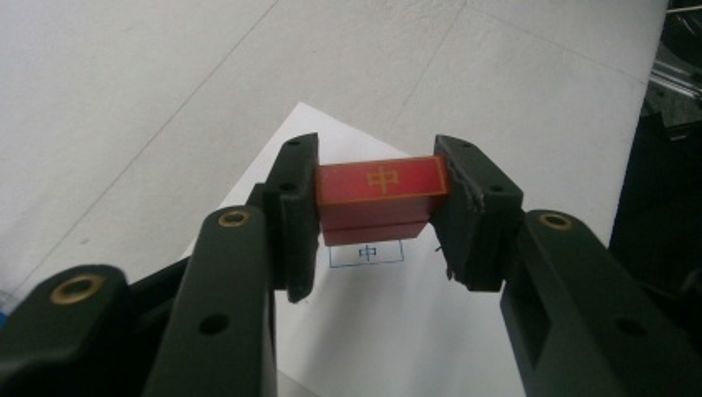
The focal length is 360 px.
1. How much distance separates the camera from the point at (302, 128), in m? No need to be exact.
0.17 m.
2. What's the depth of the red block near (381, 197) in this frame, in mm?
96 mm.
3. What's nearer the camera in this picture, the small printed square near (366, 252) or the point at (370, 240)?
The point at (370, 240).
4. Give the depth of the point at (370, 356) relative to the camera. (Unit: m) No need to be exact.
0.13 m.
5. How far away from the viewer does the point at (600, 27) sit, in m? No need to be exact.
0.21 m.
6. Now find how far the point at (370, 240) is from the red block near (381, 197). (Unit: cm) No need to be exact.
3 cm.
